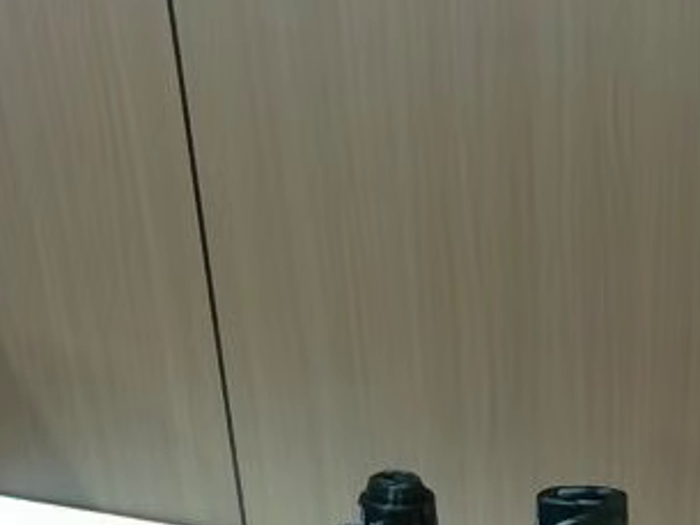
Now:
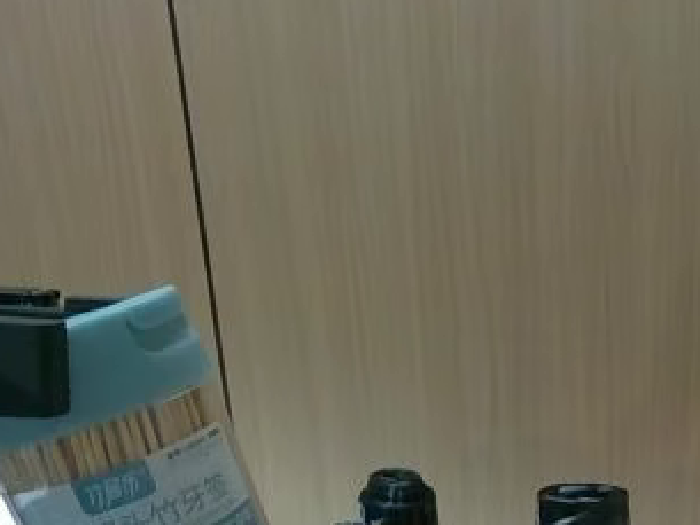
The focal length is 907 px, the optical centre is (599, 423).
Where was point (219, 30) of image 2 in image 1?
[218, 33]
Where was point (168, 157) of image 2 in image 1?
[168, 159]
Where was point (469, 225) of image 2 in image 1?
[468, 227]
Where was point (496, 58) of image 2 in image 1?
[496, 61]
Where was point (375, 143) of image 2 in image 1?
[374, 145]
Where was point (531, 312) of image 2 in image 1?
[530, 314]
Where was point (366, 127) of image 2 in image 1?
[365, 129]
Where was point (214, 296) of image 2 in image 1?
[214, 298]
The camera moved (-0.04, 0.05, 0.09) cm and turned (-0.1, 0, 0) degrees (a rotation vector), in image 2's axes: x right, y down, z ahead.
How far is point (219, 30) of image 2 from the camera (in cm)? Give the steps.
In image 1: (218, 33)
Lens distortion: small
Without the rotation = (218, 33) rotated by (0.1, 0, 0) degrees = (218, 31)
Parallax in x = 218 - 219 = -1 px, too small to triangulate
Estimated depth ~ 62.0 cm
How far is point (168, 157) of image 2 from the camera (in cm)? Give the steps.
In image 1: (168, 159)
Lens distortion: small
Without the rotation = (168, 159) rotated by (0.1, 0, 0) degrees = (168, 157)
Parallax in x = 168 - 168 = 0 px, too small to triangulate
Estimated depth ~ 66.2 cm
